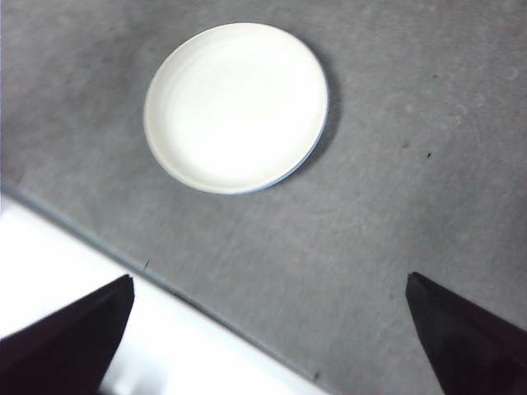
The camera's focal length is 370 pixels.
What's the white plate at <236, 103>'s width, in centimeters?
21.2 centimeters
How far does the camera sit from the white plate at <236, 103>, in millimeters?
431 millimeters
